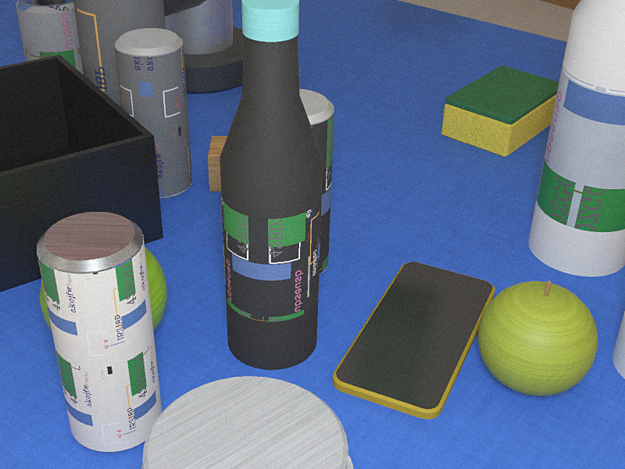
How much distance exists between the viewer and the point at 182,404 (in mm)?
358

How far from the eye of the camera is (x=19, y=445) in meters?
0.486

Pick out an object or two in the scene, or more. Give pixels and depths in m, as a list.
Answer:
- sponge [500,110]: 0.785 m
- phone [415,340]: 0.558 m
- bottle [271,198]: 0.473 m
- can [158,100]: 0.663 m

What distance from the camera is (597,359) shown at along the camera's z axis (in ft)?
1.833

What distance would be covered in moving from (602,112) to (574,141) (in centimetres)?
3.0

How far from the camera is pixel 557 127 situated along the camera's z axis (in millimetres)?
602

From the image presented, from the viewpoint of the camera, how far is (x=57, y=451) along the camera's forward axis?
0.483m

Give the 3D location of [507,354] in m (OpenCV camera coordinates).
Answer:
(0.115, 0.071, 0.499)

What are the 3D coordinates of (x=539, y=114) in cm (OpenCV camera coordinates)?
(21.9, -11.6, 81.6)

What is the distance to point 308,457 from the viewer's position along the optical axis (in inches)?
13.20

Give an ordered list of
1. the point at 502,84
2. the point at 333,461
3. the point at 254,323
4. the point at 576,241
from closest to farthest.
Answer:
the point at 333,461
the point at 254,323
the point at 576,241
the point at 502,84

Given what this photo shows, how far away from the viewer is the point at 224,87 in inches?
35.43

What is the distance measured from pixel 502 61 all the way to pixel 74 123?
1.673 feet

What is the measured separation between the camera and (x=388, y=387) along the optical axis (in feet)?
1.707

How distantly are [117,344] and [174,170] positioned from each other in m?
0.287

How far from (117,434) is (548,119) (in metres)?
0.552

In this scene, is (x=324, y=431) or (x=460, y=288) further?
(x=460, y=288)

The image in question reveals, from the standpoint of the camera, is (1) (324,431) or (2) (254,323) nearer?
(1) (324,431)
